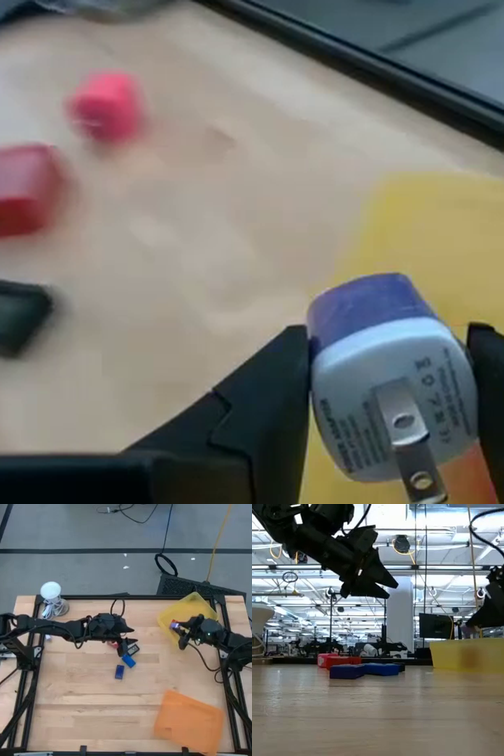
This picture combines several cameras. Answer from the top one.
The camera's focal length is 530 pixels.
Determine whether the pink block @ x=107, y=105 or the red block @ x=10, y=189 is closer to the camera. red block
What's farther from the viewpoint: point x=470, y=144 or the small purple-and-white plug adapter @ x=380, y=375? point x=470, y=144
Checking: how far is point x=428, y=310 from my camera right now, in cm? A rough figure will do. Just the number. 10
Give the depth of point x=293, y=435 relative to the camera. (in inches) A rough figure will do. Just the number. 3
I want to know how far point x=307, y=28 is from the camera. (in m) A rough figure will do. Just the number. 0.45
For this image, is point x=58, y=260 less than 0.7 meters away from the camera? yep
